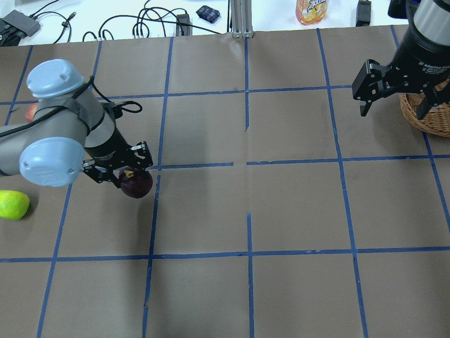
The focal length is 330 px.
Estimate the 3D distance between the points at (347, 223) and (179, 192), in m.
0.43
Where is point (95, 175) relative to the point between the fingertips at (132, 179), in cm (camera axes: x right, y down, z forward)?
-5.7, -0.9, -6.9
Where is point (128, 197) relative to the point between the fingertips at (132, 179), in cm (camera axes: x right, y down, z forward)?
-4.1, 5.1, 8.8
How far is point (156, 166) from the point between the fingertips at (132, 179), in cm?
12.8
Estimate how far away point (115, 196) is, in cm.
86.6
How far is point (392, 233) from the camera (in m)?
0.79
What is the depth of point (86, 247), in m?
0.81
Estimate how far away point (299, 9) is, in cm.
117.0
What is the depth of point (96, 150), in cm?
61.9
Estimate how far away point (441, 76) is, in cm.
41.9
